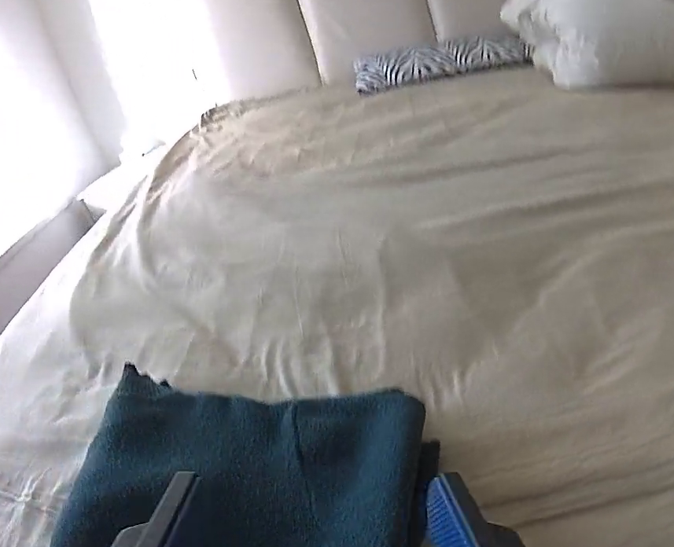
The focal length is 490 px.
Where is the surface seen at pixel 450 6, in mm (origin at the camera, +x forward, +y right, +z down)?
(1520, 402, -972)

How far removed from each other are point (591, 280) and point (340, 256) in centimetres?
28.5

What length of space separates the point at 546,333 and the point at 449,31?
1516 millimetres

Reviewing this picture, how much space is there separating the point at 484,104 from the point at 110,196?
1.428 metres

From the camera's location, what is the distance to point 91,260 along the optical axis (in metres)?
0.826

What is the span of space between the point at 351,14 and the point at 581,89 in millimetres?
909

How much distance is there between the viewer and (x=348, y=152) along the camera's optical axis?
926 millimetres

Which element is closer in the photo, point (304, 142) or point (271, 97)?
point (304, 142)

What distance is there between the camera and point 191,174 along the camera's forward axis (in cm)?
112.7

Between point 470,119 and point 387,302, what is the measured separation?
2.118ft

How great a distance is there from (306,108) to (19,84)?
4.328 feet

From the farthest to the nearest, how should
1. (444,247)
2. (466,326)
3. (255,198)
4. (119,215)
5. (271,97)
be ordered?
1. (271,97)
2. (119,215)
3. (255,198)
4. (444,247)
5. (466,326)

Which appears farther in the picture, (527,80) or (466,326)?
(527,80)

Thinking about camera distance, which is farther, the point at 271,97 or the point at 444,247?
the point at 271,97

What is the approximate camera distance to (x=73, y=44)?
190.3 cm

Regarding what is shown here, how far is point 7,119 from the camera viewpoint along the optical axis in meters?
1.708

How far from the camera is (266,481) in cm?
27.3

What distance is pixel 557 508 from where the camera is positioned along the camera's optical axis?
0.809ft

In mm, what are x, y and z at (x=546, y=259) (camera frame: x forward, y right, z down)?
(471, 216, -21)

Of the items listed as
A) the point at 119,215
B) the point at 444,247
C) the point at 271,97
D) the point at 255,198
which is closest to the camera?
the point at 444,247

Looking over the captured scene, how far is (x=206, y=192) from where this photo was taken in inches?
37.50

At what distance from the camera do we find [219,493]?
269mm

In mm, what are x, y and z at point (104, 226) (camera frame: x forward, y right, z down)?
(983, -506, -119)
